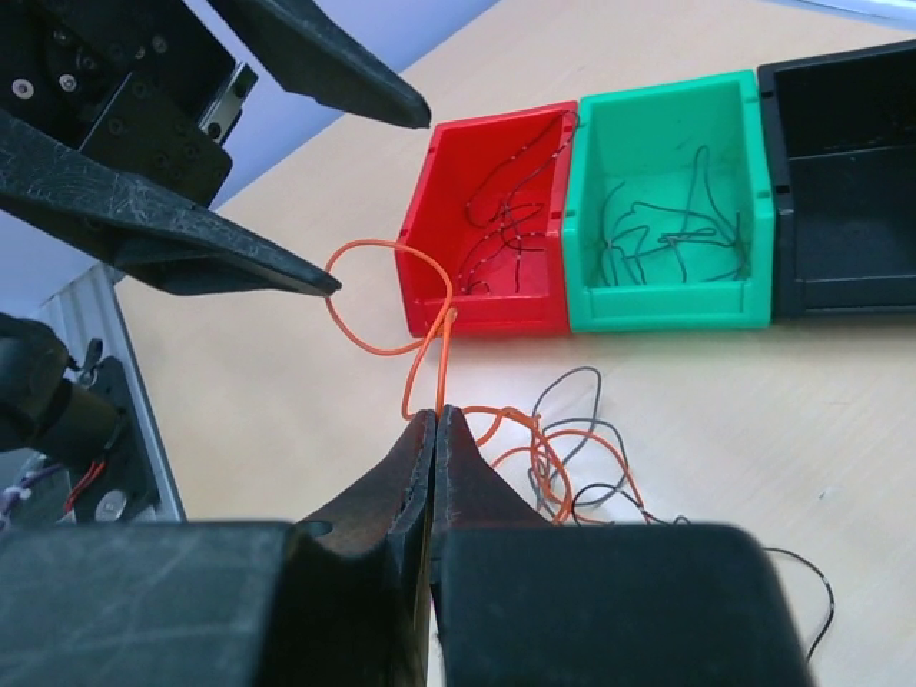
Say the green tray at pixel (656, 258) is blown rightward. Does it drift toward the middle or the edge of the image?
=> the edge
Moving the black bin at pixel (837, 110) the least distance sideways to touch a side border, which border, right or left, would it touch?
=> right
